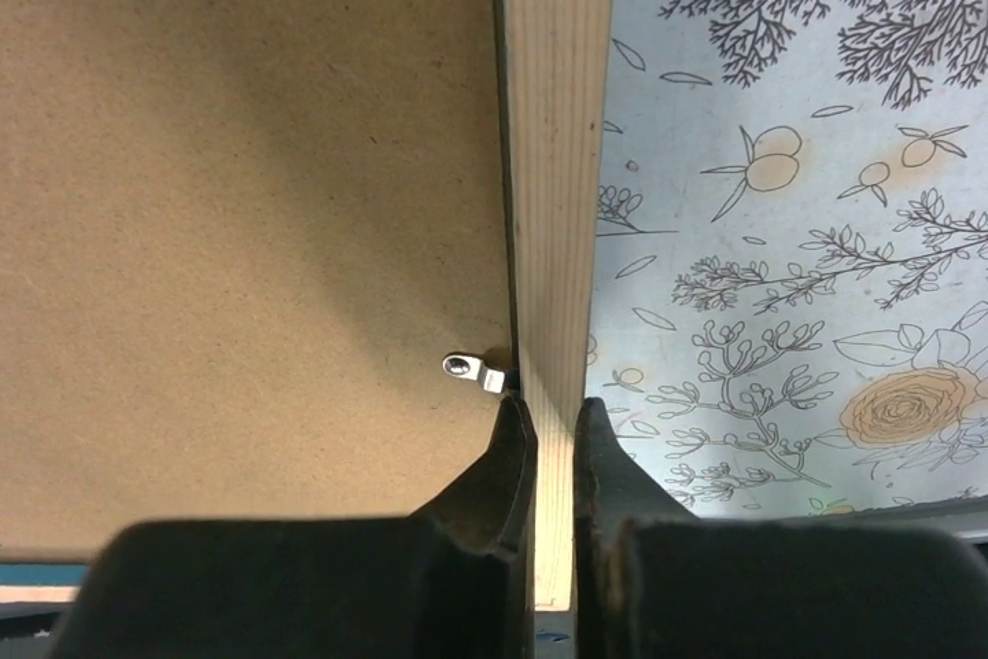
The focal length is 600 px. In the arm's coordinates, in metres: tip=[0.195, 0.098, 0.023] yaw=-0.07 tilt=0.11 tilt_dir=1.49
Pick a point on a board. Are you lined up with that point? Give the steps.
Board: at (220, 247)
Where the gripper would land: (557, 355)
Offset right in the image ≈ -0.075 m
Offset up in the image ≈ 0.040 m
Image right, in the arm's axes = (cos(yaw), sin(yaw)) = (cos(-0.07), sin(-0.07)) = (0.998, -0.070)
Image up, in the arm's axes = (-sin(yaw), cos(yaw)) = (0.070, 0.998)
Move = offset right × image right + offset up × image up = -0.075 × (0.998, -0.070) + 0.040 × (0.070, 0.998) = (-0.072, 0.045) m
Goal = tip + move = (0.195, 0.098) + (-0.072, 0.045) = (0.123, 0.143) m
Length of the move = √((-0.072)² + 0.045²) = 0.085 m
Lined up (within 0.02 m)? 0.085 ≥ 0.02, so no
